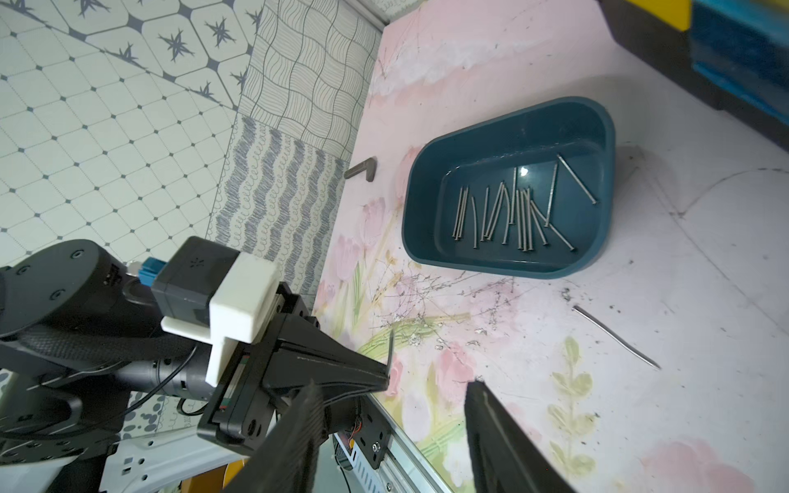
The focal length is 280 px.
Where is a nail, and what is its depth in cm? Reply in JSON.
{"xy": [557, 155], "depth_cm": 31.9}
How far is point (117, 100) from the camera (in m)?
0.461
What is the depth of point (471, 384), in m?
0.092
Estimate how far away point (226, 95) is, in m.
0.549
